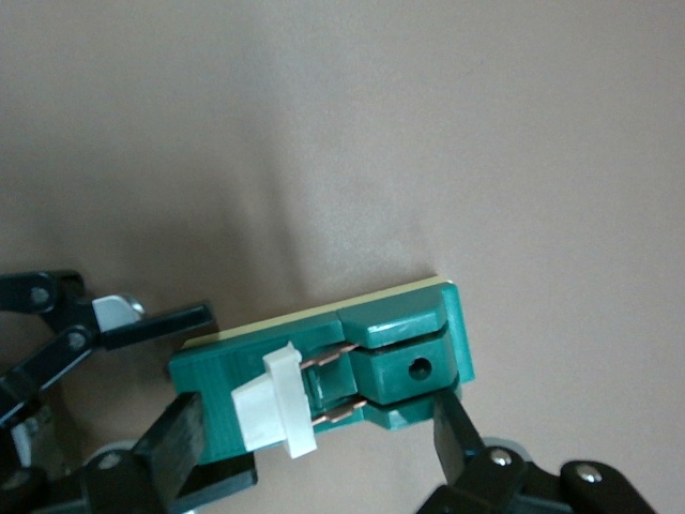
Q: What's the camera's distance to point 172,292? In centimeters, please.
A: 17.9 cm, roughly.
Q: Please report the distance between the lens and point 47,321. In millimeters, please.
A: Looks like 140 mm.
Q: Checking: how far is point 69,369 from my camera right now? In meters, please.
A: 0.139 m from the camera.
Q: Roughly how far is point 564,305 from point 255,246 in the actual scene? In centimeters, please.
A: My estimate is 15.4 cm.
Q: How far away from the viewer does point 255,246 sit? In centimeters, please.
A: Around 18.2 cm.
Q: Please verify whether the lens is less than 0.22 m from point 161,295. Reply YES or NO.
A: YES.
